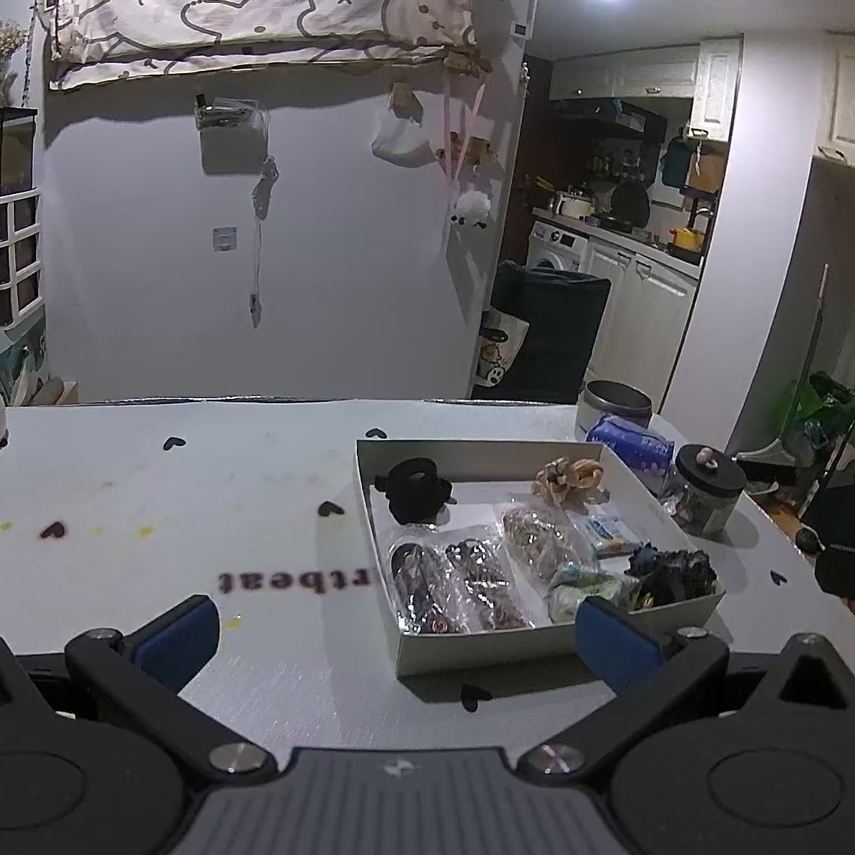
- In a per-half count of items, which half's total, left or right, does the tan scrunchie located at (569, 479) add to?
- right
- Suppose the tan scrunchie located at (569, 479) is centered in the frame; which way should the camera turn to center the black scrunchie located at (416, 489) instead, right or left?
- left
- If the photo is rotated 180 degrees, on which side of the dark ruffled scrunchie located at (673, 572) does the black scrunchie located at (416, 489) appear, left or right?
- right
